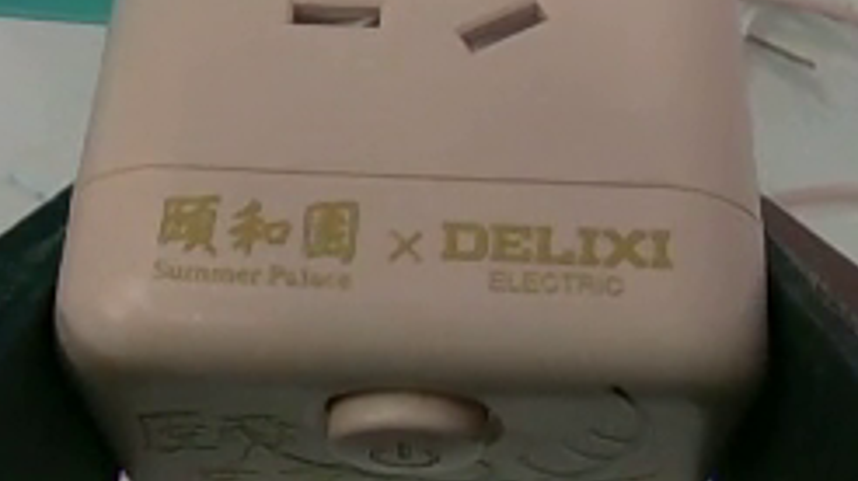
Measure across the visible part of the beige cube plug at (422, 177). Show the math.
True size ≈ 5.3 cm
Edges: (81, 167), (754, 187)
Apparent size = √((754 − 81)² + (187 − 167)²) = 673 px
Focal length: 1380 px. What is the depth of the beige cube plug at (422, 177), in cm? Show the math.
Depth = focal length × true size / apparent size = 1380 × 5.3 / 673 = 10.9 cm
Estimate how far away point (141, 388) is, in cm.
10.3
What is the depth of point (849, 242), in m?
0.32
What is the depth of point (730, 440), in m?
0.11
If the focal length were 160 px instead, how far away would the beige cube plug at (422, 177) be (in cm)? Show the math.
Depth = focal length × true size / apparent size = 160 × 5.3 / 673 = 1.3 cm
